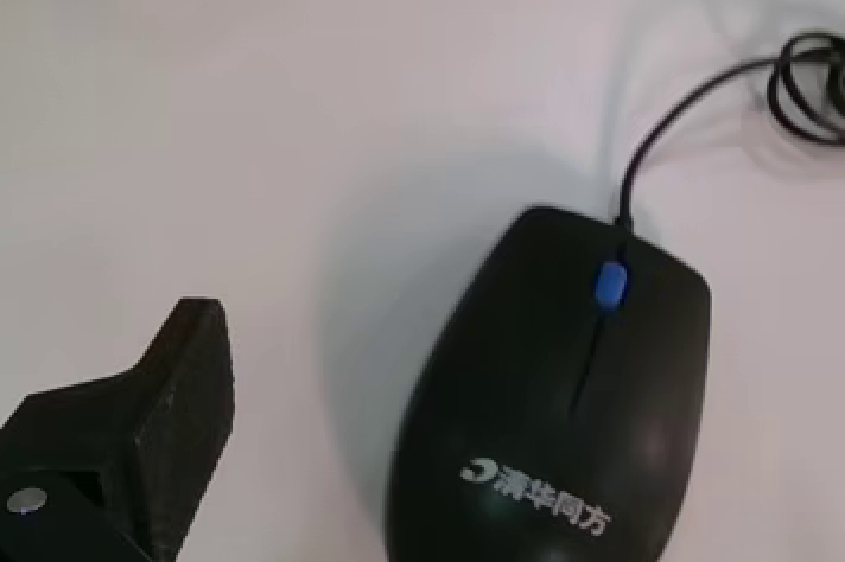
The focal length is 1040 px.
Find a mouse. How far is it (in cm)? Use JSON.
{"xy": [554, 416], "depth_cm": 20.1}
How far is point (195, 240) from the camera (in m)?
0.233
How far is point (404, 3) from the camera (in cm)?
27.7
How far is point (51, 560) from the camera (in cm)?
9.0
